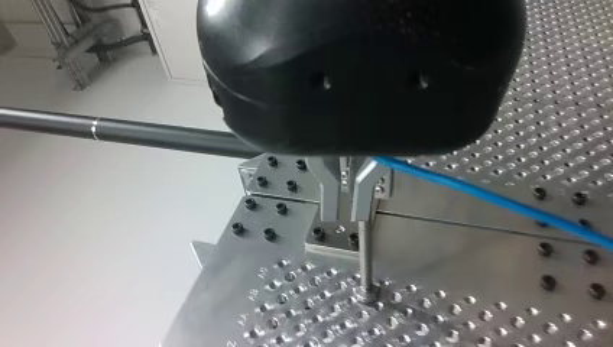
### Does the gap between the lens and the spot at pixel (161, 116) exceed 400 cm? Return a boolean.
False

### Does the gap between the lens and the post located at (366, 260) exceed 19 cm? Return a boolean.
True

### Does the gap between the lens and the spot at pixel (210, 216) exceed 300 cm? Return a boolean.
False

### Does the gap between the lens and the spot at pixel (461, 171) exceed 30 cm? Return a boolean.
True

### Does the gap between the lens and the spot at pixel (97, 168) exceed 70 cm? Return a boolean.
True

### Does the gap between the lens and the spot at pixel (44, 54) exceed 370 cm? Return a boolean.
False

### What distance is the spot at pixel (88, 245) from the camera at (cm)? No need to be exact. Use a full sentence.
The distance between the lens and the spot at pixel (88, 245) is 137 cm.

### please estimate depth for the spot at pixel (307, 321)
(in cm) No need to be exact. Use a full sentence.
From where the picture was taken, the spot at pixel (307, 321) is about 31 cm away.

